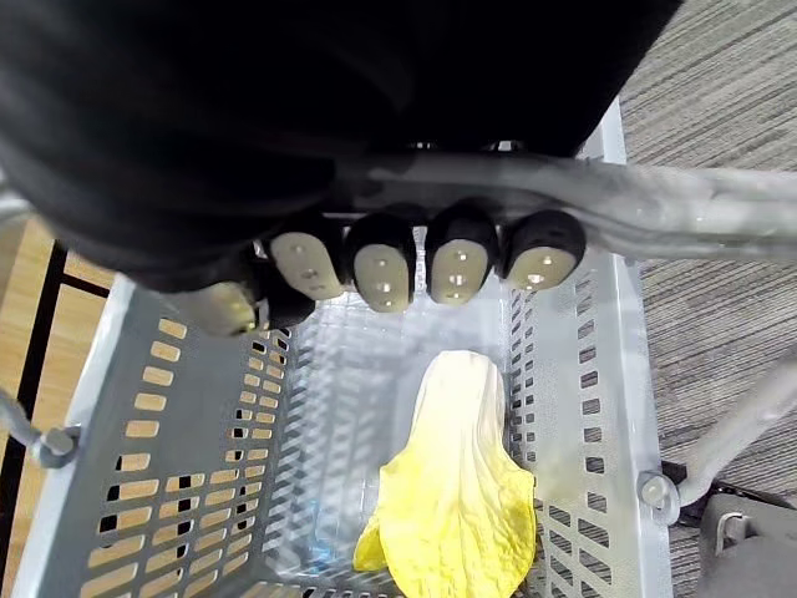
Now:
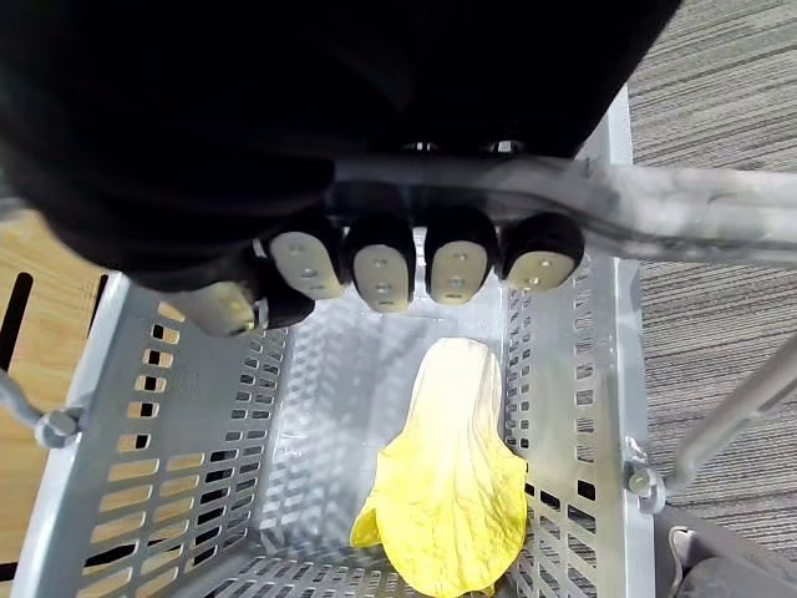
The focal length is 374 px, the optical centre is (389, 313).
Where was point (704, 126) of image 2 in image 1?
[715, 108]
